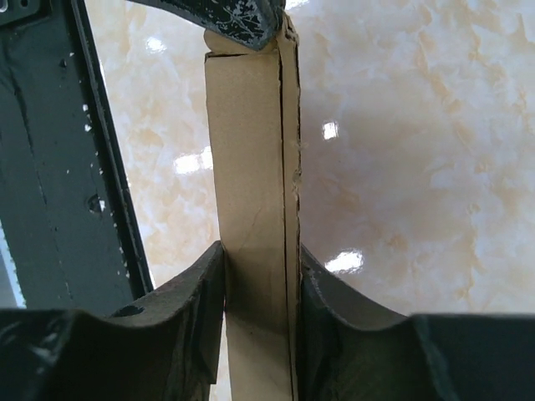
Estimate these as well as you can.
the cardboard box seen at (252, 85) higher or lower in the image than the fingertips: higher
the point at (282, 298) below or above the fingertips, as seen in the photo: below
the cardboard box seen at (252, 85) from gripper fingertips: 71mm
